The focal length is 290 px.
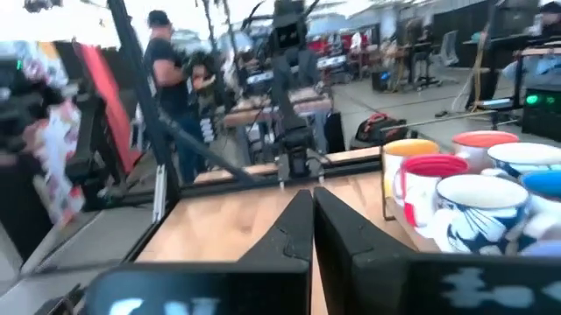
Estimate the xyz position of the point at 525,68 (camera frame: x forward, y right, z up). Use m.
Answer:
(3.197, 2.773, 1.019)

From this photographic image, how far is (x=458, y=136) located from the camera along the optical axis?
49.1 cm

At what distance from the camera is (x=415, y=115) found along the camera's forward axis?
3.646 metres

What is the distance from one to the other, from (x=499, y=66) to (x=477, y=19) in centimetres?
115.5

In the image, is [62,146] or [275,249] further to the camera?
[62,146]

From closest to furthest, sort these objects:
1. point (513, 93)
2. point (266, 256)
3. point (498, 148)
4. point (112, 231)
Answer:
point (266, 256) → point (498, 148) → point (112, 231) → point (513, 93)

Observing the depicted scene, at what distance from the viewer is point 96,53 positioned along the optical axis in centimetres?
324.6

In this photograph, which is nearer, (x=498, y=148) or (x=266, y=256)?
(x=266, y=256)

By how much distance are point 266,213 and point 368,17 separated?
481.6 centimetres

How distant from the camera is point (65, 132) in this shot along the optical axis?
266.6cm

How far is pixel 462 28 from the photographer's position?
435.6cm

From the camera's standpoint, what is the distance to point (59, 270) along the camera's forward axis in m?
2.076

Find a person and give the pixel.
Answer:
(166, 83)

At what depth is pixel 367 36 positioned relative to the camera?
4659 mm

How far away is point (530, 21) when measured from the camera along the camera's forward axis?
3.071 metres

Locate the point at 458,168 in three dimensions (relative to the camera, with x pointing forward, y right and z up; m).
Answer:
(0.403, 0.254, -0.014)

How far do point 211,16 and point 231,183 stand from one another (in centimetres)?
346.9

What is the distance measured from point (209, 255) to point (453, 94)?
4.686 metres
